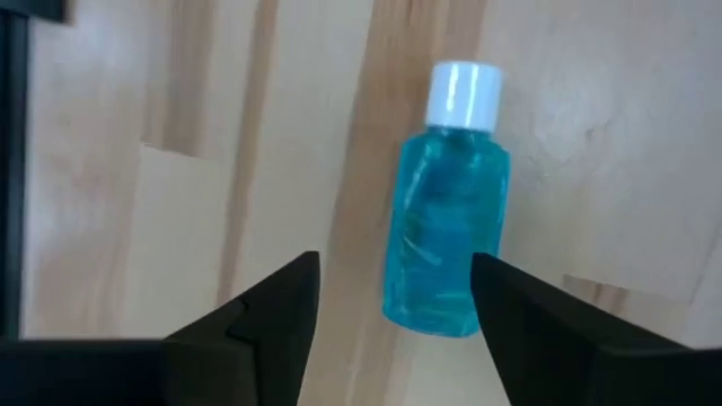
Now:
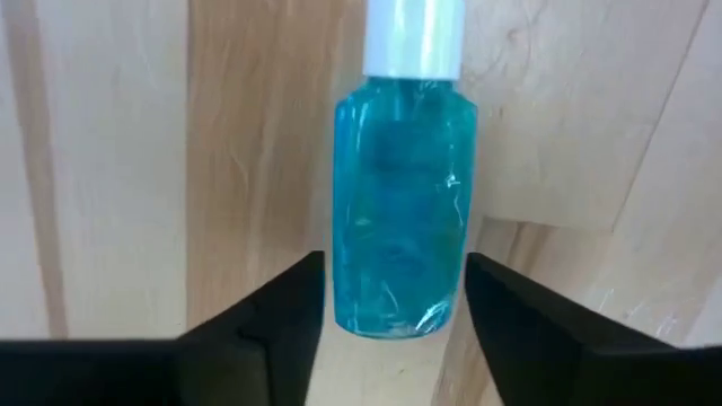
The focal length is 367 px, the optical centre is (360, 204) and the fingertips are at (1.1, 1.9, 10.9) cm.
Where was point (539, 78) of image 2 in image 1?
[613, 166]
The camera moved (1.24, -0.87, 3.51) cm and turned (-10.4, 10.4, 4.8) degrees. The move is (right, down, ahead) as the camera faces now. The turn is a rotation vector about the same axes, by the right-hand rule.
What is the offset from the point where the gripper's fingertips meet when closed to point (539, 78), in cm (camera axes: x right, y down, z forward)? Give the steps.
Same point in image 1: (613, 166)
Lens distortion: small, but there's too little parallax to triangulate reliably
Depth ≈ 10.0 cm
Right of the camera = (x − centre x) × depth ÷ focal length = (539 − 360) × 10.0 ÷ 367 = 4.9 cm
Down from the camera = (y − centre y) × depth ÷ focal length = (78 − 204) × 10.0 ÷ 367 = -3.4 cm
Offset = (right, down, depth) − fingertips = (4.9, -3.4, 10.0) − (1.1, 1.9, 10.9) = (3.8, -5.3, -0.9) cm
Between the fingers? no
